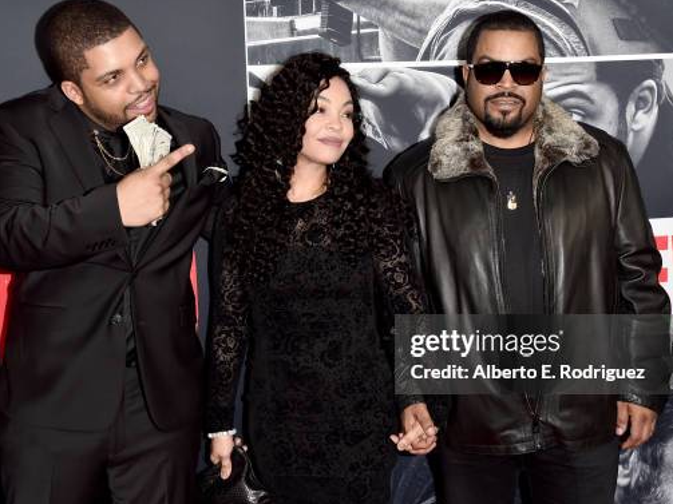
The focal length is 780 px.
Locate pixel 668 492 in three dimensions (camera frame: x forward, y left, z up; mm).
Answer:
(3473, -1470, -1067)

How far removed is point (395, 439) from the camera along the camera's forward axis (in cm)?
244

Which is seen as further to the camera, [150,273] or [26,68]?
[26,68]

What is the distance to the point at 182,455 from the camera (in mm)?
2570

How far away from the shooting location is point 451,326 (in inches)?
103

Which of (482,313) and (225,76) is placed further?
(225,76)

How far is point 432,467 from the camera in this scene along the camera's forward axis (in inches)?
132

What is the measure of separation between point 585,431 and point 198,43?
202cm

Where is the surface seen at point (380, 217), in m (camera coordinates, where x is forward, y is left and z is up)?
(2.43, -0.14, 0.11)

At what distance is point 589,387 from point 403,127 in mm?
1275

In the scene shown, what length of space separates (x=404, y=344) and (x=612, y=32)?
5.46 ft

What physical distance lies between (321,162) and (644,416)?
55.2 inches

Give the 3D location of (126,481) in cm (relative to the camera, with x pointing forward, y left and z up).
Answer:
(248, 67, -74)

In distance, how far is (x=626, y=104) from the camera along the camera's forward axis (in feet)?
10.7

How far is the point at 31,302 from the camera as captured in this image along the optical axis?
2371 millimetres

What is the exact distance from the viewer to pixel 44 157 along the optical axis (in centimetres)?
230

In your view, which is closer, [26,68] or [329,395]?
[329,395]

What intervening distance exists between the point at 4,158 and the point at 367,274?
3.71 ft

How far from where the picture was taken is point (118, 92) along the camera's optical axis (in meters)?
2.31

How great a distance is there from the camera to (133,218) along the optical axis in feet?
6.88

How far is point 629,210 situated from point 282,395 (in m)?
1.31
